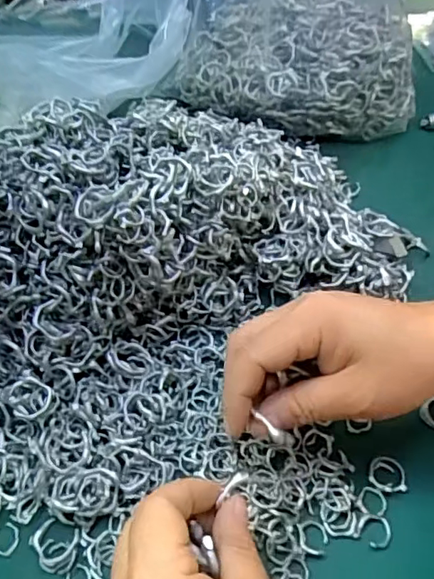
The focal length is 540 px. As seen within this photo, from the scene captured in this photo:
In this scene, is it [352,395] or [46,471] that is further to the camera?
[46,471]

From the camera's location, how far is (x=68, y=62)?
0.389m

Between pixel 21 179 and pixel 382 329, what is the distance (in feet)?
0.743

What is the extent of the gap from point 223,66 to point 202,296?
24.9 centimetres

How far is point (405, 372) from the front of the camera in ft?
0.814

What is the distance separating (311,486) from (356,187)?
0.835 feet

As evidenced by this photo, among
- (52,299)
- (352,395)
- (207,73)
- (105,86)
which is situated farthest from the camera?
(207,73)

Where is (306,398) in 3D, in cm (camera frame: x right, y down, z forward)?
(4.3, 5.3, 26.1)

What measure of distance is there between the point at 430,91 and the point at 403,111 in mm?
90

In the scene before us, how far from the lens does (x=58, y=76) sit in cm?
39.4

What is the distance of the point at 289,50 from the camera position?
18.74 inches

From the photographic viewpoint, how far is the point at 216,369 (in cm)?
34.8

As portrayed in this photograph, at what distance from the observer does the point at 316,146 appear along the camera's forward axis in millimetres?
494

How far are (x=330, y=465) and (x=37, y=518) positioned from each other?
0.553 feet

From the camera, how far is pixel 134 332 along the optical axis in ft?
1.148

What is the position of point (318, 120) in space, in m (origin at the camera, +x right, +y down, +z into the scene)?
(0.087, -0.145, 0.470)

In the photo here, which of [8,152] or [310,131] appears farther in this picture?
[310,131]

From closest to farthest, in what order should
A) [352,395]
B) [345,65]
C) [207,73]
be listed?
1. [352,395]
2. [345,65]
3. [207,73]

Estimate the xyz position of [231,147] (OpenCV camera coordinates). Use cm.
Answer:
(1.0, -10.5, 40.4)

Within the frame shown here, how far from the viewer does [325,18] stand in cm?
45.9

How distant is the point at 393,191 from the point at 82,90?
26.1 cm

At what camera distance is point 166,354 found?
0.354 metres
